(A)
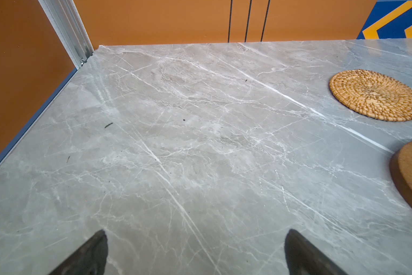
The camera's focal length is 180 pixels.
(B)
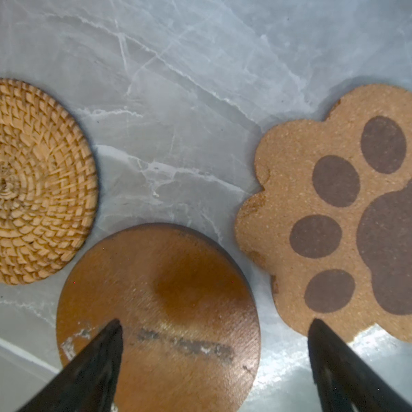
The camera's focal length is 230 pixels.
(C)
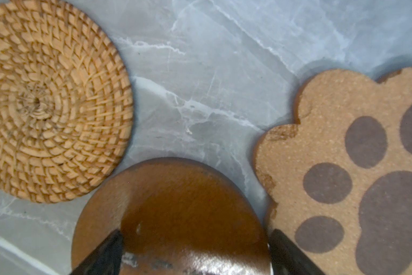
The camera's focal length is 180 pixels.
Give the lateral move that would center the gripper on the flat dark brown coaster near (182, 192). 6 mm to the left to line up with the flat dark brown coaster near (182, 192).
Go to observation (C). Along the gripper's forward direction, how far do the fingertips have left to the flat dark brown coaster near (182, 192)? Roughly 7 mm.
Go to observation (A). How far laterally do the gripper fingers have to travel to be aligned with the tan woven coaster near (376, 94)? Looks like 251 mm to the right.
